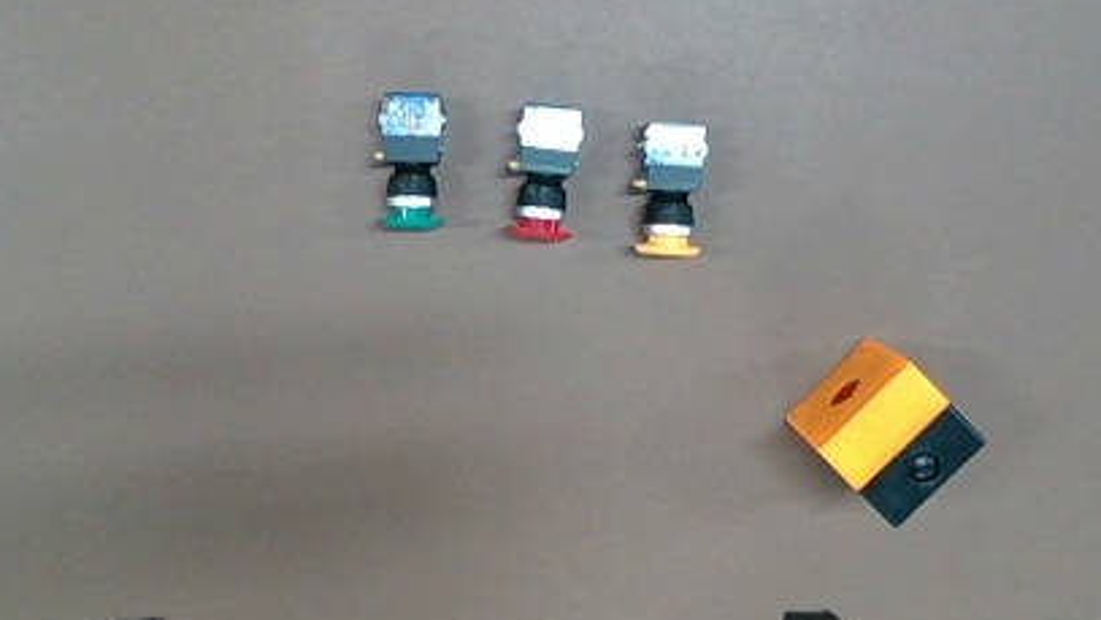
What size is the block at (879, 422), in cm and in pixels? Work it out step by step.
Physical span ~ 8.9 cm
Opposite edges: (831, 374), (940, 483)
Span in pixels = sqrt((940 - 831)**2 + (483 - 374)**2) = 154 px
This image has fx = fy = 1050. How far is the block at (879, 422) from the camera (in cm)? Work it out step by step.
Distance from the camera = focal length * physical span / span in pixels = 1050 * 8.9 / 154 = 60.7 cm
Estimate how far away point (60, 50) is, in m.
0.62
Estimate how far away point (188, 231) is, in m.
0.63
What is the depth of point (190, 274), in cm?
63.2
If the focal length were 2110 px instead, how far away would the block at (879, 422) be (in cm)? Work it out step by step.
Distance from the camera = focal length * physical span / span in pixels = 2110 * 8.9 / 154 = 121.9 cm
